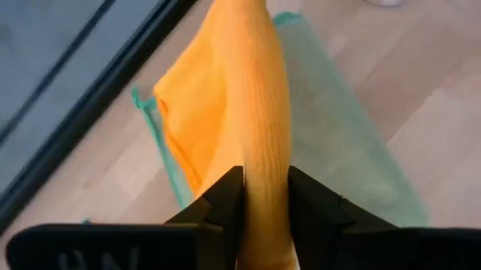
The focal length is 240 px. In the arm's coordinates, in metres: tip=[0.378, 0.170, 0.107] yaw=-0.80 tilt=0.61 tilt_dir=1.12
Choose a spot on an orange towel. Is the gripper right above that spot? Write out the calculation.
Orange towel: at (264, 154)
Going straight down, the gripper lands at: (265, 179)
Offset right in the picture ≈ 0.003 m
Offset up in the picture ≈ 0.009 m
Picture right, in the arm's axes = (cos(yaw), sin(yaw)) = (cos(-0.80), sin(-0.80)) = (0.697, -0.717)
Picture up, in the arm's axes = (-sin(yaw), cos(yaw)) = (0.717, 0.697)
Move = offset right * picture right + offset up * picture up = 0.003 * (0.697, -0.717) + 0.009 * (0.717, 0.697) = (0.009, 0.004) m
Target = tip + move = (0.378, 0.170) + (0.009, 0.004) = (0.387, 0.174) m
Length of the move = sqrt(0.009^2 + 0.004^2) = 0.010 m
Lined up (within 0.02 m)? 0.010 < 0.02, so yes
